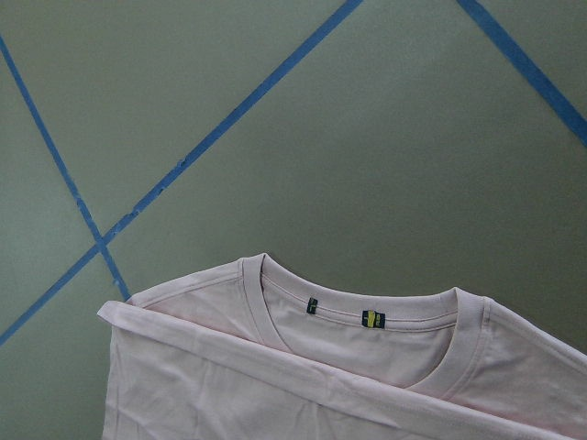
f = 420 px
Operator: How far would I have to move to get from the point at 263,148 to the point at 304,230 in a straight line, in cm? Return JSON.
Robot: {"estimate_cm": 8.0}
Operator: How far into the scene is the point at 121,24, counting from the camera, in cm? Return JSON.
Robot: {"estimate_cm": 43.2}
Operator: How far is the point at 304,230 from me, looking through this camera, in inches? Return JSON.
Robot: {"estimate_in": 13.6}
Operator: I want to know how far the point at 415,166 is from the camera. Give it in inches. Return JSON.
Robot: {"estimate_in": 12.2}
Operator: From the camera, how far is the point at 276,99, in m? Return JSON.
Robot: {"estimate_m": 0.357}
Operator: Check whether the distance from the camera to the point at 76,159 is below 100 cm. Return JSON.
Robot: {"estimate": true}
